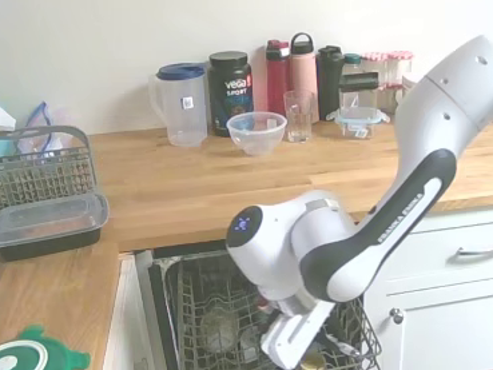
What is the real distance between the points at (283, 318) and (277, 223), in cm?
17.7
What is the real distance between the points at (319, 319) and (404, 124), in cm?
36.5
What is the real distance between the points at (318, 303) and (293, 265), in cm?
13.1
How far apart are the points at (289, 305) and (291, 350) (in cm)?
8.8
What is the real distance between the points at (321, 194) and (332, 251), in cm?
12.7
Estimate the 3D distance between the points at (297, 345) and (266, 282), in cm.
14.6
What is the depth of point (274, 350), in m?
0.818
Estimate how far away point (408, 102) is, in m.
0.733
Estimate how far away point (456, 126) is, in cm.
69.6
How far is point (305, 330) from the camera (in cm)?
86.0
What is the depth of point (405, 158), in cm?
69.9
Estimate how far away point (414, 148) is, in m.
0.694
